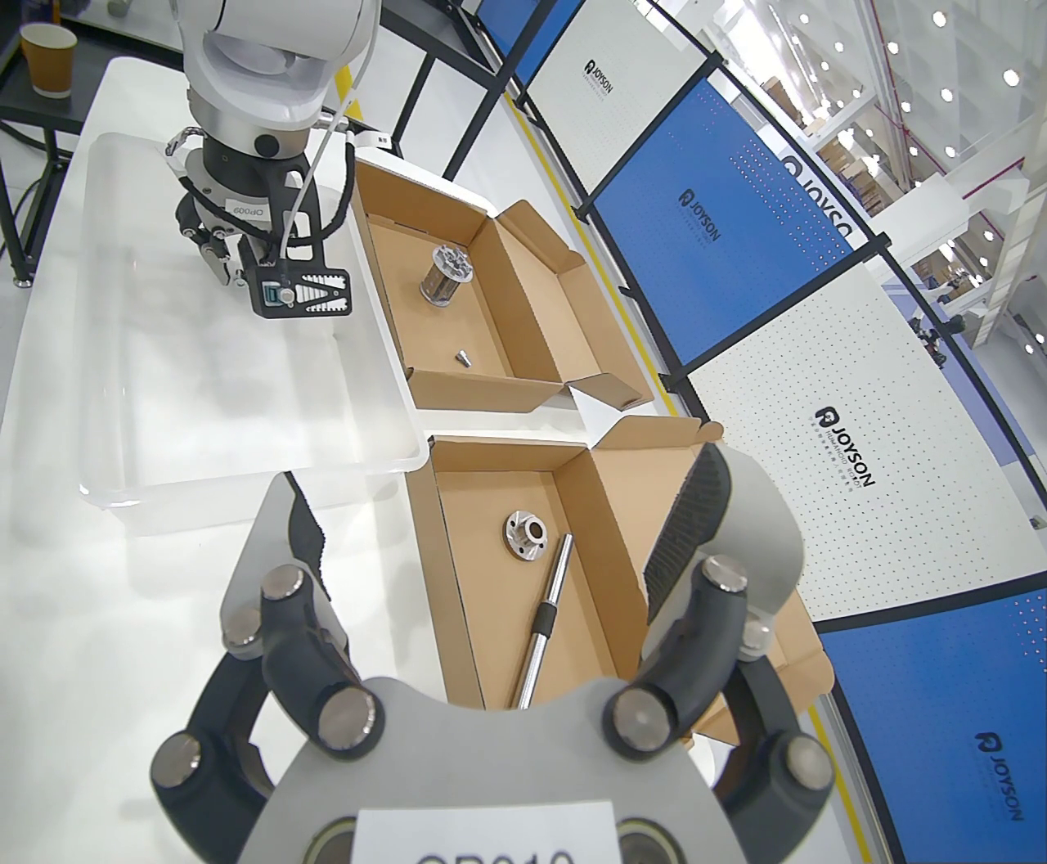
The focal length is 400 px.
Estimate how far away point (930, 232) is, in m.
2.322
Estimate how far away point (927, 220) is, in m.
2.334
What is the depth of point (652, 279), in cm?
239.4
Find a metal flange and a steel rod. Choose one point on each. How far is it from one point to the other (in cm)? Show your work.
Metal flange: pixel (527, 535), depth ≈ 41.4 cm
Steel rod: pixel (548, 614), depth ≈ 37.4 cm
Difference across the image ≈ 6.7 cm
Depth difference = 41.4 − 37.4 = 4.0 cm
Straight-line distance = √(difference across the image² + depth difference²) = √(6.7² + 4.0²) = 7.8 cm
